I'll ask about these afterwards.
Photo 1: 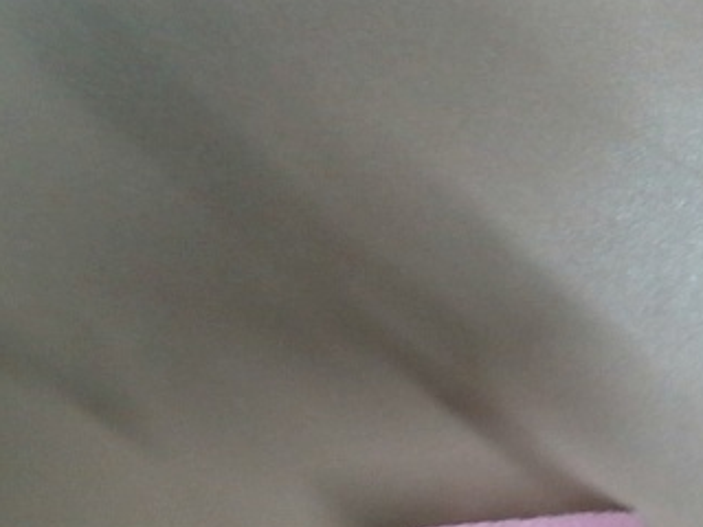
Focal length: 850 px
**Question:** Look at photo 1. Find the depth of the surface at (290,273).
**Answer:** 21.3 centimeters

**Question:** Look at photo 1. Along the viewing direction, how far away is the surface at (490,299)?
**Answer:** 20.5 centimeters

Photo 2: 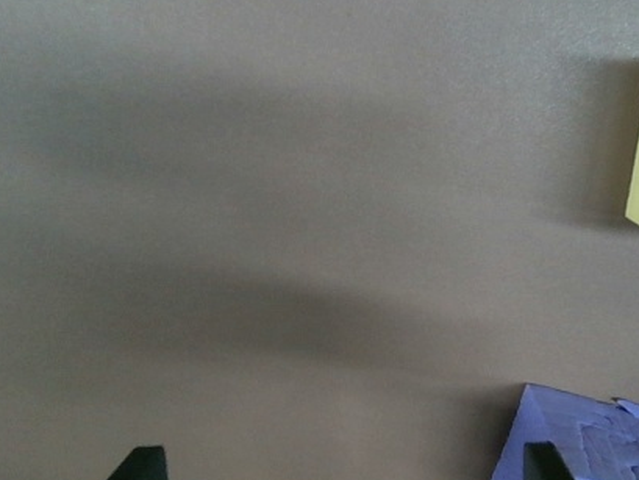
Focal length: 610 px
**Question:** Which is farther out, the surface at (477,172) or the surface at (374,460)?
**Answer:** the surface at (374,460)

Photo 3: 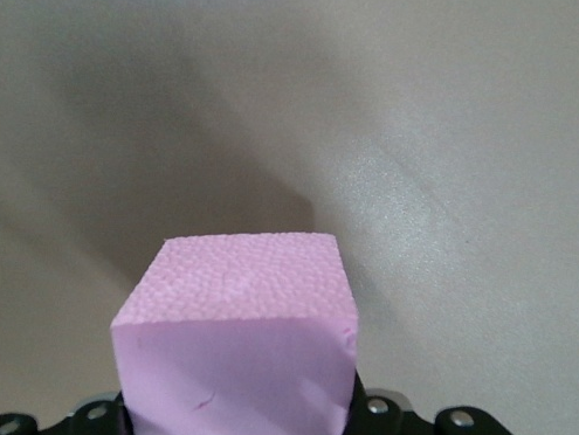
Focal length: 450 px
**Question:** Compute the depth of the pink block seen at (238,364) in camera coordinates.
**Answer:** 10.9 centimeters

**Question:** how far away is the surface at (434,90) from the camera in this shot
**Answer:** 18.1 centimeters

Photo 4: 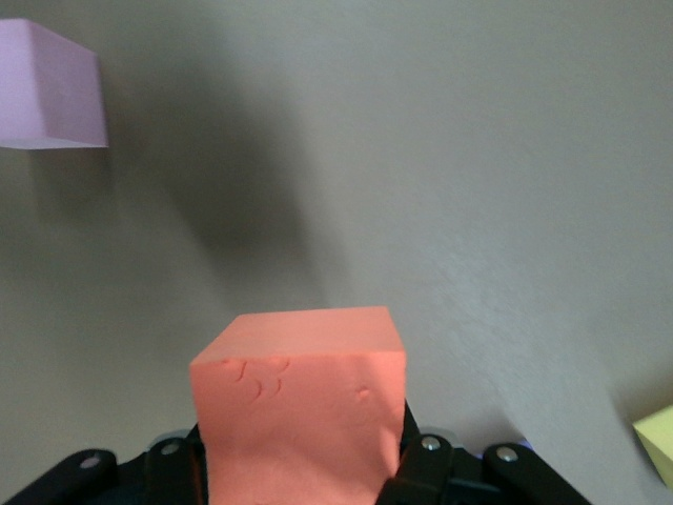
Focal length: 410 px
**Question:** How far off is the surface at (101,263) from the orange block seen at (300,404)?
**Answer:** 25.1 centimeters

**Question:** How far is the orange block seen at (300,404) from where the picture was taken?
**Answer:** 11.1 centimeters

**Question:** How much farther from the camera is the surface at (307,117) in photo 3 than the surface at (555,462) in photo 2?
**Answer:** 5.4 centimeters

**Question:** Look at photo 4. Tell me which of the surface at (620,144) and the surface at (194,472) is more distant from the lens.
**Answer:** the surface at (620,144)

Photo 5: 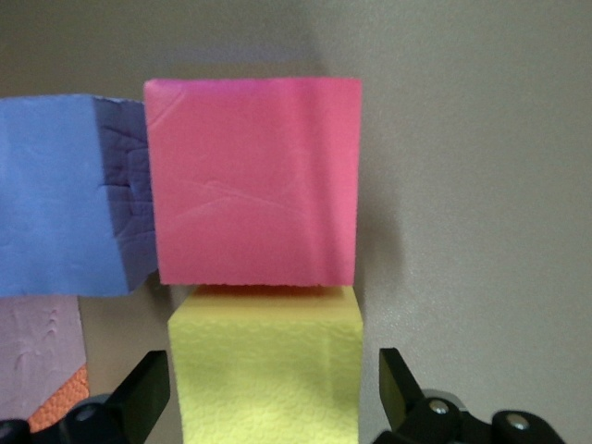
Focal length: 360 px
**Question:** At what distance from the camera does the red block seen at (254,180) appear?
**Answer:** 9.9 centimeters

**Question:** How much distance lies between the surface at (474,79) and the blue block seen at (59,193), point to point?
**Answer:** 15.9 centimeters

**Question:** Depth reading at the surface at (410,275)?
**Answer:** 16.9 centimeters

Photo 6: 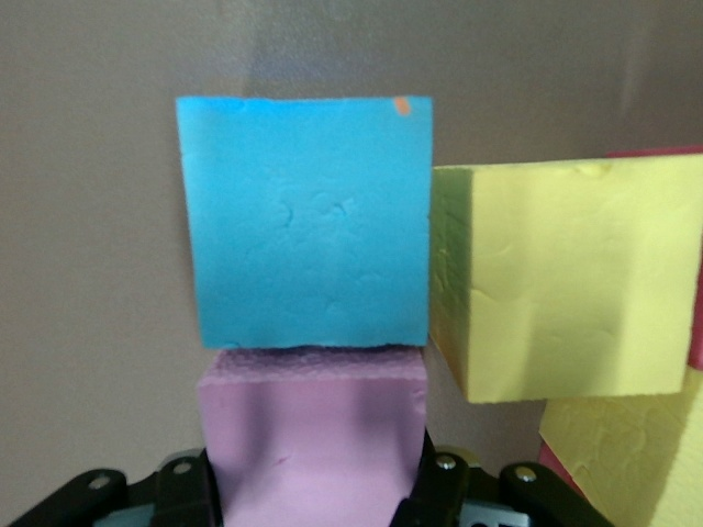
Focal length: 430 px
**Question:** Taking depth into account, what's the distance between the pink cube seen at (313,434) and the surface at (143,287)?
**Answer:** 10.0 centimeters

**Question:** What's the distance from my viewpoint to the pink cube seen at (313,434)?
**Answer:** 10.8 centimeters

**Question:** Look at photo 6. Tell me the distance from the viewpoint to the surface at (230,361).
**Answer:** 11.2 centimeters

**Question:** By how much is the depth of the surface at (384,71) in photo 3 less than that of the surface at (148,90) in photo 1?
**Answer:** 3.1 centimeters

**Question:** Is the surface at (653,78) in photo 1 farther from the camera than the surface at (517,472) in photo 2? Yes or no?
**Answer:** no

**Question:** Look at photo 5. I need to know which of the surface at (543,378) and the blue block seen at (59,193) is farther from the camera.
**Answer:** the surface at (543,378)

